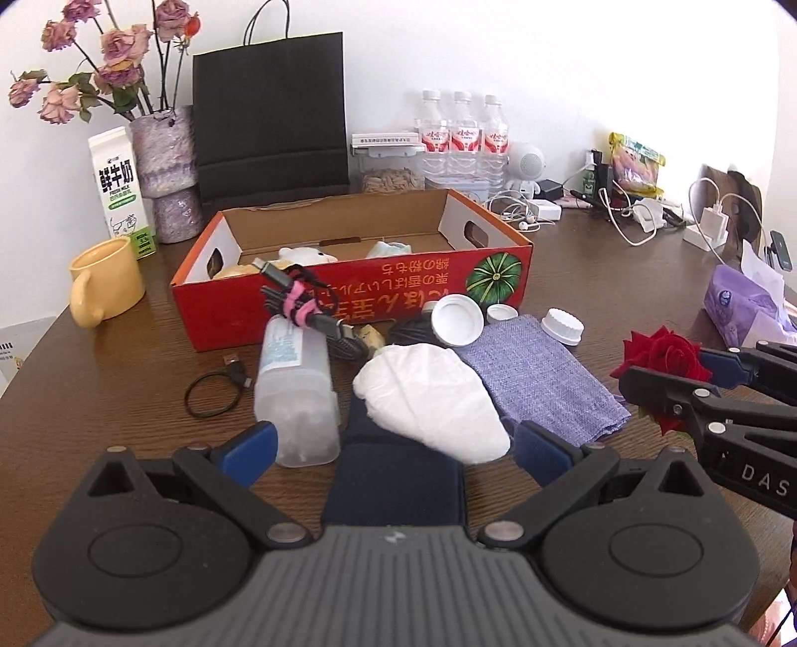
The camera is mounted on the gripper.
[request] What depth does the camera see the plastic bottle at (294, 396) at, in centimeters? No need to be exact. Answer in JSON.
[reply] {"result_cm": 19}
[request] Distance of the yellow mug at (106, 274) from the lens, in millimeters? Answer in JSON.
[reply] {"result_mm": 342}
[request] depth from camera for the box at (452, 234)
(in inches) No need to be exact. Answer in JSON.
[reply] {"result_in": 20}
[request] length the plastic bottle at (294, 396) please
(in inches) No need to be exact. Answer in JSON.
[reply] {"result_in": 3}
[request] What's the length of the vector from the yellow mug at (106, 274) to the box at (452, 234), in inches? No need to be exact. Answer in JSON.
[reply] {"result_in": 18}
